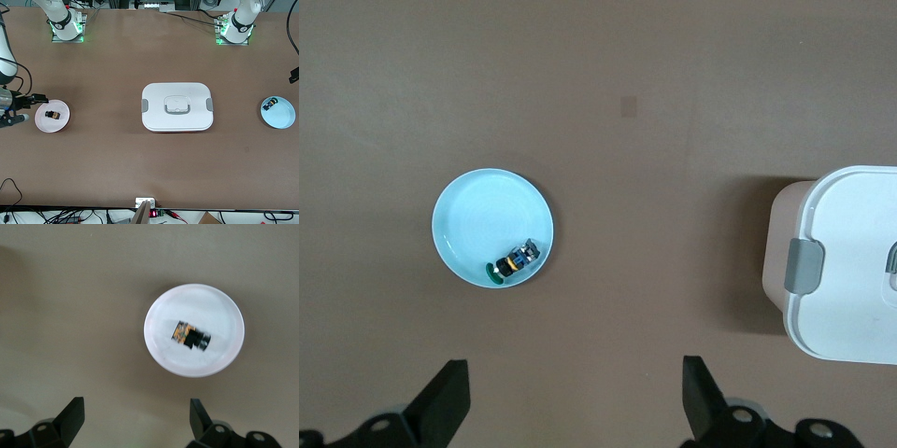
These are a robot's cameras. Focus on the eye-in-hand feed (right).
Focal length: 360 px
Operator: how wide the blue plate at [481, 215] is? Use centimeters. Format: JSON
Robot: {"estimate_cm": 18.7}
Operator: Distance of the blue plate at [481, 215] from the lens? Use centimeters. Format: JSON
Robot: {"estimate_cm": 56.2}
